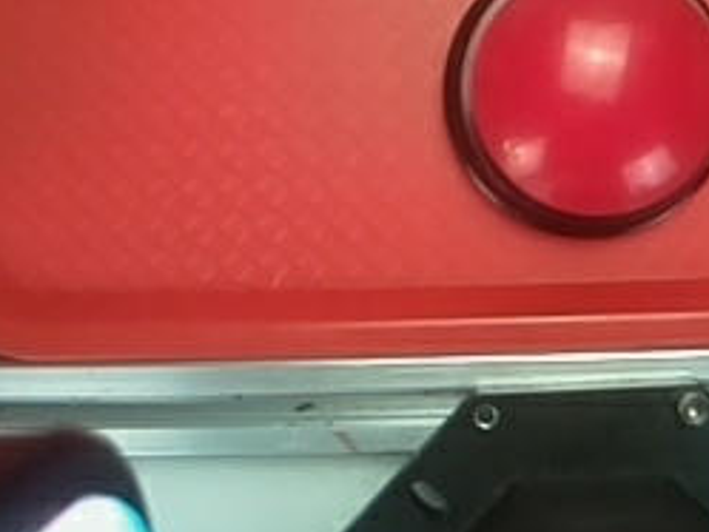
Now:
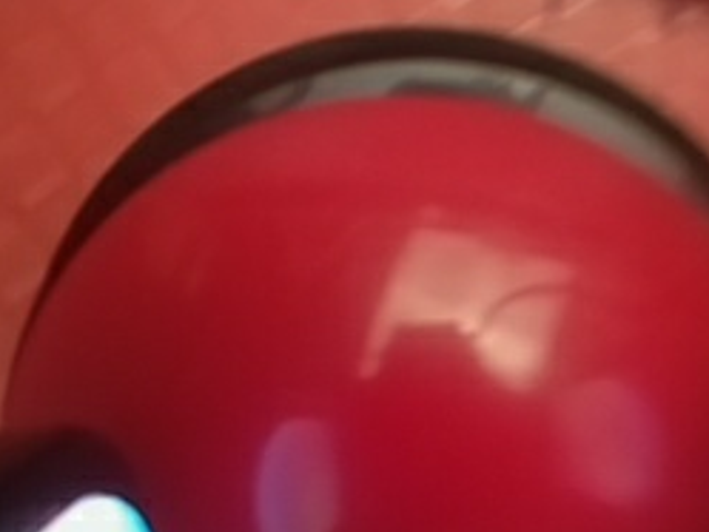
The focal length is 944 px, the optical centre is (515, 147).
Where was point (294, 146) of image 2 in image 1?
out of view
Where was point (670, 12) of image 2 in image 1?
out of view
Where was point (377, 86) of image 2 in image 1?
out of view
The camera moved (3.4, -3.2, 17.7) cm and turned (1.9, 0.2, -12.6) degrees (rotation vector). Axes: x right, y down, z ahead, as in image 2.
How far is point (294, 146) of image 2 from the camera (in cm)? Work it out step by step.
In image 1: out of view, so can't triangulate
Depth by eye ≈ 7.6 cm
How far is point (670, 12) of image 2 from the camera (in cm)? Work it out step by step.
In image 1: out of view, so can't triangulate
Depth by eye ≈ 11.1 cm
